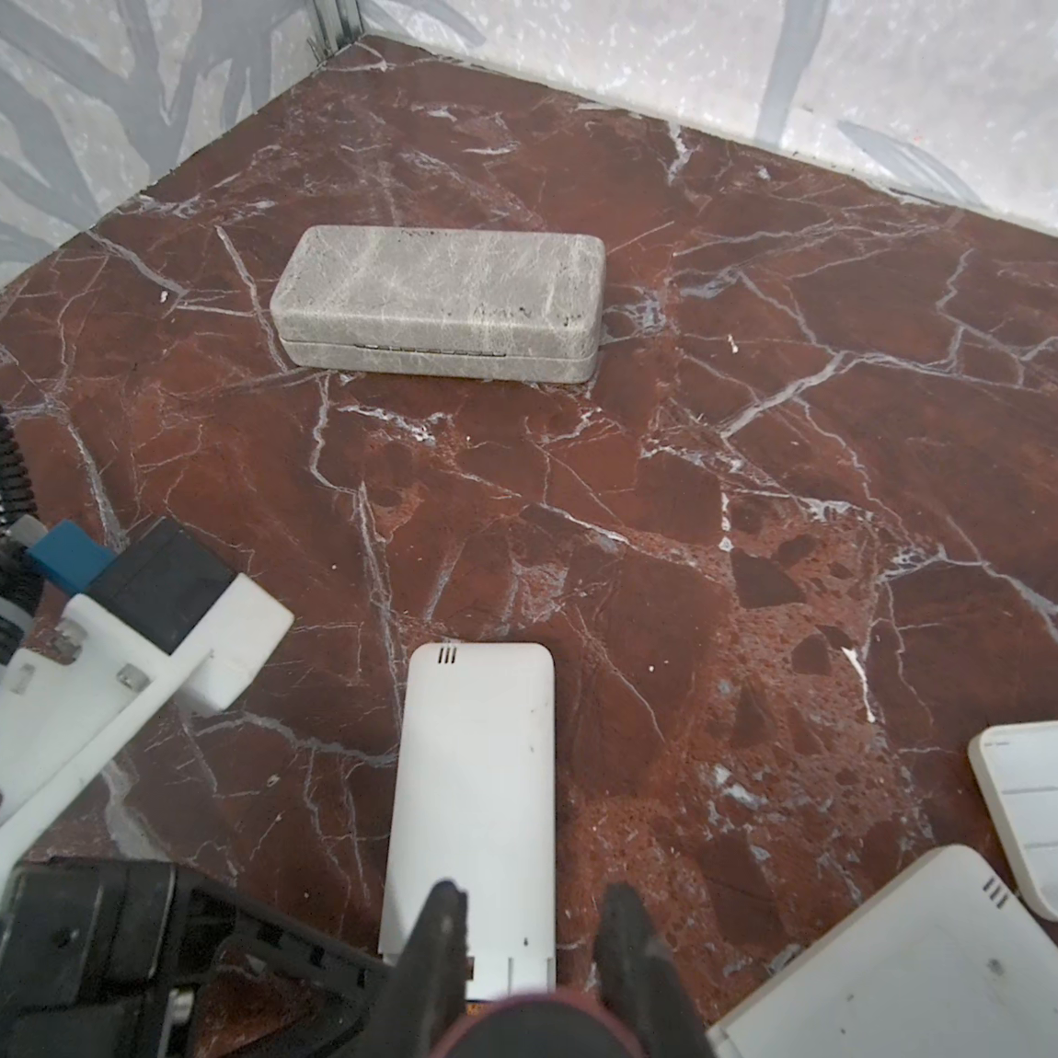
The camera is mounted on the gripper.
[request] How far does the camera sit from the grey case at (483,304)? I need it in metres.
[reply] 0.291
[request] From end to end, how long is the grey case at (483,304)? I need it in metres.
[reply] 0.161
[request] Tell me if the grey case at (483,304) is wider than 0.2 m.
[reply] No.
